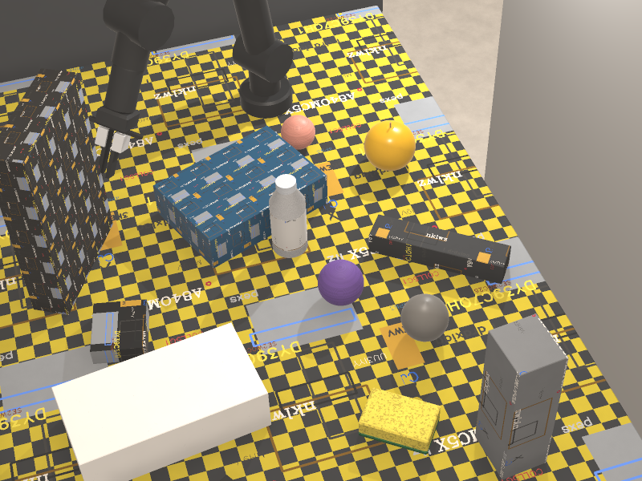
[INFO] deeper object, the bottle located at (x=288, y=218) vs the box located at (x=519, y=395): The bottle
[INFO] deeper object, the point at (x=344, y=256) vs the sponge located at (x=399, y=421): The point at (x=344, y=256)
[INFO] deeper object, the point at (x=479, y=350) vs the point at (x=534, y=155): The point at (x=534, y=155)
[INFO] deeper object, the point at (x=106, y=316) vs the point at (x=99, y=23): The point at (x=99, y=23)
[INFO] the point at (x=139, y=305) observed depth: 1.59 m
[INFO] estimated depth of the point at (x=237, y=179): 1.72 m
